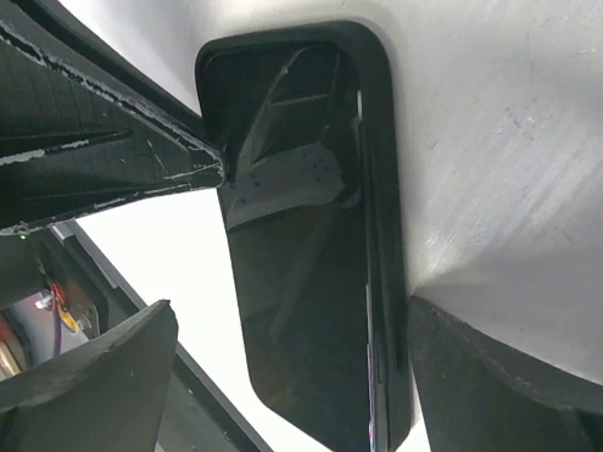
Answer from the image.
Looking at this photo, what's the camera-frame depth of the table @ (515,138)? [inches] The camera is 4.4 in from the table @ (515,138).
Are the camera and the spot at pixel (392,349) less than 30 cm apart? yes
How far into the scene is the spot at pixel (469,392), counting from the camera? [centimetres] 9.6 cm from the camera.
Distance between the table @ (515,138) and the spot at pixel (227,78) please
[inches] Close to 3.5 in.
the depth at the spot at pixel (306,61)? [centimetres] Its depth is about 13.1 cm.
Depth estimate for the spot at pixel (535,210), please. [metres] Approximately 0.113 m.
